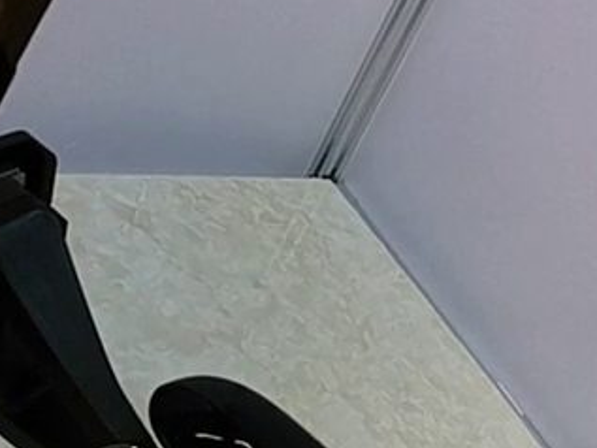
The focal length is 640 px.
i need the depth for the point at (475,384)
Options: 61.1 centimeters | 31.8 centimeters
=> 61.1 centimeters
In terms of distance from the camera, does the point at (98,418) exceed the point at (409,32)?
Options: No | Yes
=> No
What distance is the point at (503,113) from the camera at?
Options: 64.5 centimeters | 394.3 centimeters | 215.7 centimeters | 118.0 centimeters
=> 64.5 centimeters
How far back from the lens is the point at (385,238)?
Options: 55.3 centimeters | 38.8 centimeters | 79.0 centimeters
=> 79.0 centimeters
quick q: the point at (370,362) under 80 centimeters from the cam?
Options: No | Yes
=> Yes
Any idea how far the point at (475,384) is from the point at (370,362)?
Options: 12.1 centimeters | 5.8 centimeters
=> 12.1 centimeters
In this picture, how far from the camera is the point at (317,155)?
Options: 20.0 centimeters | 177.9 centimeters | 41.4 centimeters | 85.8 centimeters
=> 85.8 centimeters
